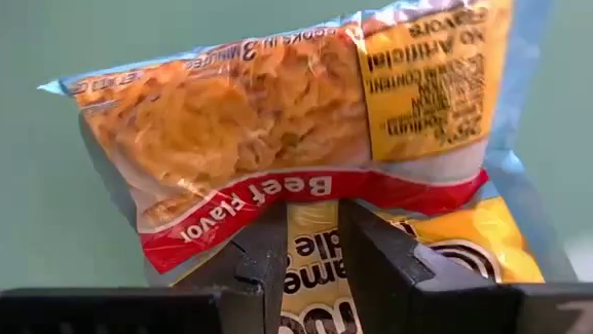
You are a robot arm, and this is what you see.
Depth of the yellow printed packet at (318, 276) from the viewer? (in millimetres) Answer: 99 mm
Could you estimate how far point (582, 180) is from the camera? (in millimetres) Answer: 124 mm
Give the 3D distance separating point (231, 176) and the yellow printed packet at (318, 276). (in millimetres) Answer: 39 mm
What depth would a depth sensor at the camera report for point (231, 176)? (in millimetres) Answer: 93 mm
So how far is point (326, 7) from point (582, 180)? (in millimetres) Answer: 115 mm
